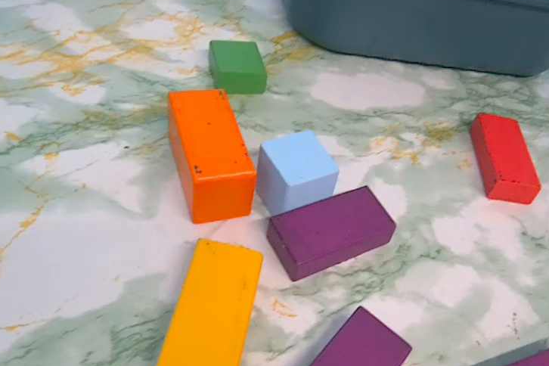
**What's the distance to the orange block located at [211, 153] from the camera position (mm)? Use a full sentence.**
The depth at the orange block located at [211, 153] is 238 mm.

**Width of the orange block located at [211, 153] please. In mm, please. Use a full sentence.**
The physical width of the orange block located at [211, 153] comes out to 33 mm.

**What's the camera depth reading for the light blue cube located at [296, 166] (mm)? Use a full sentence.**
The light blue cube located at [296, 166] is at a depth of 247 mm.

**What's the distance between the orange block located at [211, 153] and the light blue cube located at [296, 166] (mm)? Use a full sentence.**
The distance from the orange block located at [211, 153] to the light blue cube located at [296, 166] is 41 mm.

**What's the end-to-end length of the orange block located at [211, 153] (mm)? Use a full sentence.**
The span of the orange block located at [211, 153] along its longest direction is 64 mm.

